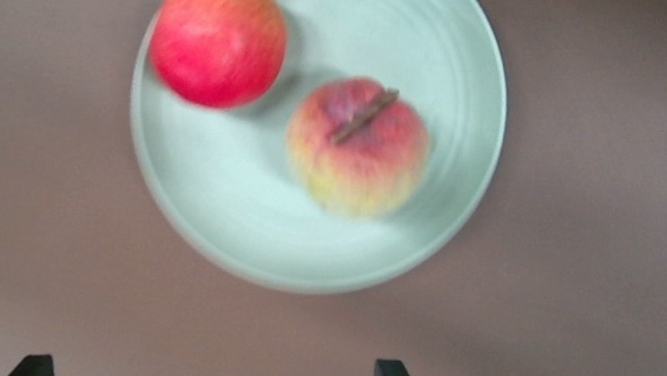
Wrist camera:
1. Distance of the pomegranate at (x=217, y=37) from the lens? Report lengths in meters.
I'd say 0.288 m.
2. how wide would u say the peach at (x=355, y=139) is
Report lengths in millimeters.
About 82 mm.
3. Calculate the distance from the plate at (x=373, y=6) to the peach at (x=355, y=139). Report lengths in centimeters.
Close to 9.2 cm.
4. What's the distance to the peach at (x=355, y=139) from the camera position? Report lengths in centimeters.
Estimated at 29.9 cm.
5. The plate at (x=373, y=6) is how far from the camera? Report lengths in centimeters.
I'd say 33.3 cm.
